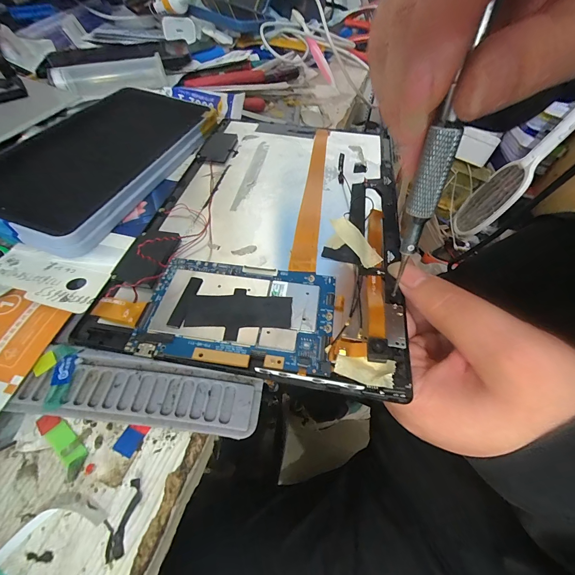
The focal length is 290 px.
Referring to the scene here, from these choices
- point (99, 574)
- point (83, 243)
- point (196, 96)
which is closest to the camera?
point (99, 574)

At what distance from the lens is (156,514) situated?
0.372 ft

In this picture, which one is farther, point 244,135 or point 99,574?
point 244,135

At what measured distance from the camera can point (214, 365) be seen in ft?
0.432

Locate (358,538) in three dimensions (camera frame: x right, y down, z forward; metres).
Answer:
(0.070, 0.248, 0.290)

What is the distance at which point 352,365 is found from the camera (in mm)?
129

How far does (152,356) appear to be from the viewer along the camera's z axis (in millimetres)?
132

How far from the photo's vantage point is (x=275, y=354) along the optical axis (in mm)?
133

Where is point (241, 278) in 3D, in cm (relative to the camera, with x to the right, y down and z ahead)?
(-2.5, -0.5, 15.7)

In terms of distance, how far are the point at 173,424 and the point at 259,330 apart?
5.6cm

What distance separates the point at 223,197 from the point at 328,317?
117 mm

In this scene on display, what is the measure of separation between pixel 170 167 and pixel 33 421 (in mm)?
182

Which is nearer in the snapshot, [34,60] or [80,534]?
[80,534]

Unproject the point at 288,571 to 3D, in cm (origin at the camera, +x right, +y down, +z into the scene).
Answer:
(0.1, 29.3, 30.2)

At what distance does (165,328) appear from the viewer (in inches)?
5.44

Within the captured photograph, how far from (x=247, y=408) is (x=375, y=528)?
259mm

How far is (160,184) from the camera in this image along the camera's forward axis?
220 millimetres

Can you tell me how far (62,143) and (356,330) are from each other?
0.880 ft

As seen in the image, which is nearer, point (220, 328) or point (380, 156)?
point (220, 328)

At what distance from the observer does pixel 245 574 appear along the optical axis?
0.325 metres

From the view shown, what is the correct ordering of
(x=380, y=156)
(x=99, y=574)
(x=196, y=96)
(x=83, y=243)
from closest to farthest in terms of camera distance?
(x=99, y=574) < (x=83, y=243) < (x=380, y=156) < (x=196, y=96)

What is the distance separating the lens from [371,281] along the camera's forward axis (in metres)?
0.160

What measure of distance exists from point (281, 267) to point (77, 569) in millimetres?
146
